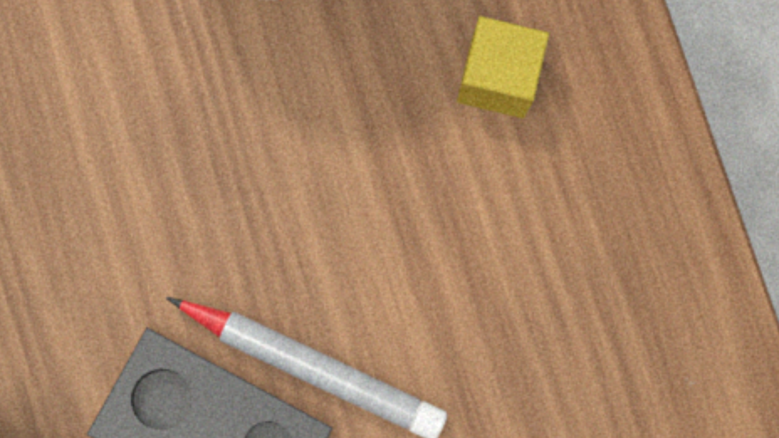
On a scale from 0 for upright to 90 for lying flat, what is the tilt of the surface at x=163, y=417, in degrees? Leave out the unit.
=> 90
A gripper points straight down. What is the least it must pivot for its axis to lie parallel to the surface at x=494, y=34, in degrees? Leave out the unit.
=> 90
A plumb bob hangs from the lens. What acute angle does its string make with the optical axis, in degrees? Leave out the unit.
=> 12
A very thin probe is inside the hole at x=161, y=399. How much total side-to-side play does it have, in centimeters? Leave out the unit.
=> 2
